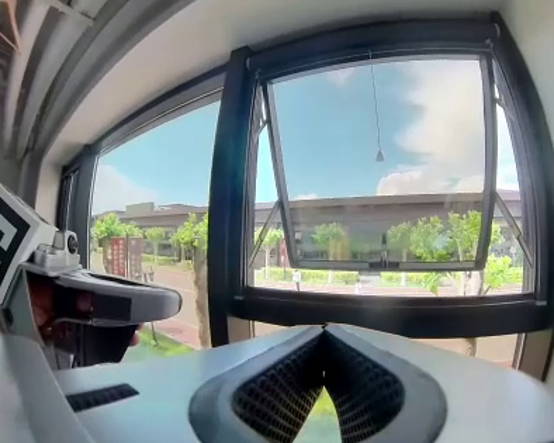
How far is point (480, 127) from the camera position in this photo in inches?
16.97

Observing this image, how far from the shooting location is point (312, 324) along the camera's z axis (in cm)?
51.5

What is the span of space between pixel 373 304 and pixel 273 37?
914 mm

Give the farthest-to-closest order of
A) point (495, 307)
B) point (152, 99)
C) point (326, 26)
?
point (152, 99) → point (326, 26) → point (495, 307)

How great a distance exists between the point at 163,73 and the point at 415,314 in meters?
1.278

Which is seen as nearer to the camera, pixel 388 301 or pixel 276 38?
pixel 388 301

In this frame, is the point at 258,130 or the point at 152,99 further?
the point at 152,99

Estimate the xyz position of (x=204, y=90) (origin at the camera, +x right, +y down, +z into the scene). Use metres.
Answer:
(-0.343, -0.574, 0.876)

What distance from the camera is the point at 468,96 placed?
16.95 inches

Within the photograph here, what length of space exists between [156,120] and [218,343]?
116.1cm

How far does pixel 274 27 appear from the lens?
588 mm

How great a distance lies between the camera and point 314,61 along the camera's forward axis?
584 mm

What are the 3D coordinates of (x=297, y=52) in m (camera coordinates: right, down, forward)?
(0.042, -0.550, 0.590)

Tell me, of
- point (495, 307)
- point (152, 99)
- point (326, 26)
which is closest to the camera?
point (495, 307)

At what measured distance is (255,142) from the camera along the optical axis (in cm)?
68.4

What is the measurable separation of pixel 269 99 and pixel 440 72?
1.950 feet

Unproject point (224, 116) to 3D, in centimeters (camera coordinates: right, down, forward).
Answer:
(-18.4, -34.6, 67.7)

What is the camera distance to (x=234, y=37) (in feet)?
2.093

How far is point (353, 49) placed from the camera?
515 millimetres

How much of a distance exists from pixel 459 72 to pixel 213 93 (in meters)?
0.965

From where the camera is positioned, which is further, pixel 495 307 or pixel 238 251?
pixel 238 251

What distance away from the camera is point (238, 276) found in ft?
2.044

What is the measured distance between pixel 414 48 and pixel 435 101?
180 millimetres
